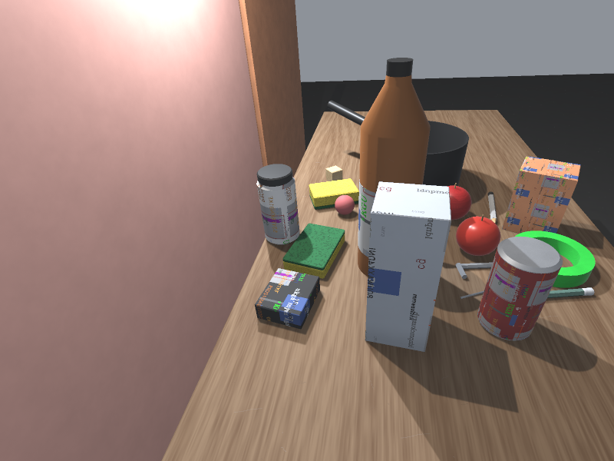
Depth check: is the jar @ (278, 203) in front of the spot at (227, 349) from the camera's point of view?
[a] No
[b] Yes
[a]

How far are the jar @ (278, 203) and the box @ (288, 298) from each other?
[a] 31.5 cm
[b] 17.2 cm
[b]

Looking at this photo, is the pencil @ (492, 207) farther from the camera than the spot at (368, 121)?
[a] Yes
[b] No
[a]

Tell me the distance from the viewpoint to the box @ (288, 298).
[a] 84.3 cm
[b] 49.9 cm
[b]

